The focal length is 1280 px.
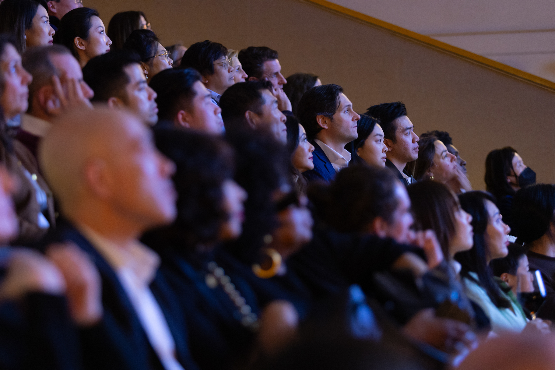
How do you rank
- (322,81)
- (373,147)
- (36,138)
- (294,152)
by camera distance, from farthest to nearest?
1. (322,81)
2. (373,147)
3. (294,152)
4. (36,138)

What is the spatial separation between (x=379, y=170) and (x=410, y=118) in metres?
7.37

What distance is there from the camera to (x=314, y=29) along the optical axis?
34.2ft

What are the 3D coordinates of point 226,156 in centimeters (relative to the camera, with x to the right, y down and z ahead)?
(-10, -5, 247)

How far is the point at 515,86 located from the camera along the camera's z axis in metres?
10.4

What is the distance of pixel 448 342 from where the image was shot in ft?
8.02

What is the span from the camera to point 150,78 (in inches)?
251

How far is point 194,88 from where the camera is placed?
14.3ft

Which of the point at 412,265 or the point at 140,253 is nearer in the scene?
the point at 140,253

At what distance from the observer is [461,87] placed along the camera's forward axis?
10.4 m

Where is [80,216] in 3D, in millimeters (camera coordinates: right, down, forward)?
(-333, 54, 2162)

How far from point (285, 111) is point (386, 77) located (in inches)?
173

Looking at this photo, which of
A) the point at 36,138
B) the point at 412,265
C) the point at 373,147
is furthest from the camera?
the point at 373,147

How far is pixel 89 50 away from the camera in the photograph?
6.09 meters

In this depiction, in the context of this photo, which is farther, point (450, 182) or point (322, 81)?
point (322, 81)

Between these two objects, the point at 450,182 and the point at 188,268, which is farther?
the point at 450,182

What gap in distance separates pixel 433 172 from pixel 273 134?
4.60 meters

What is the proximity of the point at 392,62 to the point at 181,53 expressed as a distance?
10.7 feet

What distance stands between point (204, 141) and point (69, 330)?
86 centimetres

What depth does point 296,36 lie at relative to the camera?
10437 millimetres

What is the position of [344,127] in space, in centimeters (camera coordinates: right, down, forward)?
(33, -29, 643)

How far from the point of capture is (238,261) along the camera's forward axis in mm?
2727

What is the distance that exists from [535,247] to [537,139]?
4.32m
